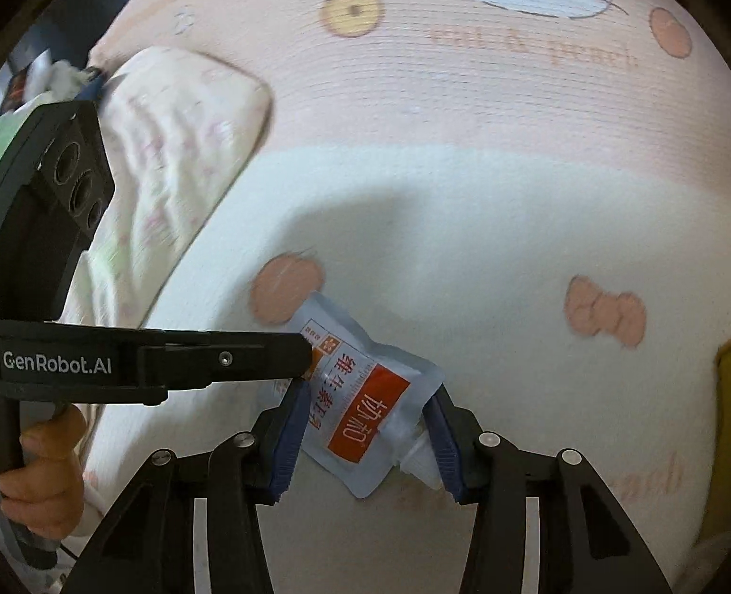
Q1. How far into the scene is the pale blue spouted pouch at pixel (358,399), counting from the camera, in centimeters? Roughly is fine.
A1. 11 cm

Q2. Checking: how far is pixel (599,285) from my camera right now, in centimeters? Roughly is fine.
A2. 13 cm

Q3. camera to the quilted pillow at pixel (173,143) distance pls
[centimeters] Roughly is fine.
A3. 23 cm

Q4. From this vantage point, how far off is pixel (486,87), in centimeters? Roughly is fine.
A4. 20 cm

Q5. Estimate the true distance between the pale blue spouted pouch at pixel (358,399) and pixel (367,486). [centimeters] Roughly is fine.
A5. 4 cm

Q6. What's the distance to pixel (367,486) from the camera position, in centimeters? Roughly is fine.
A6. 11 cm

